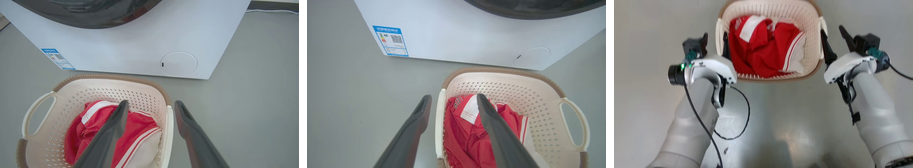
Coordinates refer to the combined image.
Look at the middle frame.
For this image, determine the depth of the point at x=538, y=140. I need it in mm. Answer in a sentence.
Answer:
The distance between the lens and the point at x=538, y=140 is 298 millimeters.
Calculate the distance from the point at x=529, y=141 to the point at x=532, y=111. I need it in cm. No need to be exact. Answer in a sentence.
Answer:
The actual distance between the point at x=529, y=141 and the point at x=532, y=111 is close to 8 centimeters.
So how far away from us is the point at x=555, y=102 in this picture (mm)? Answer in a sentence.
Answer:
Seen from the camera, the point at x=555, y=102 lies at a depth of 277 millimeters.
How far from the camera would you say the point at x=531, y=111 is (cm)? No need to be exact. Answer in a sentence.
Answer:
The distance between the lens and the point at x=531, y=111 is 33 centimeters.
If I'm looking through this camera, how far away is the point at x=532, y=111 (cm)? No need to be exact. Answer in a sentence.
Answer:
The distance between the lens and the point at x=532, y=111 is 33 centimeters.
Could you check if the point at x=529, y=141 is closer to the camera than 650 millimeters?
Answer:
yes
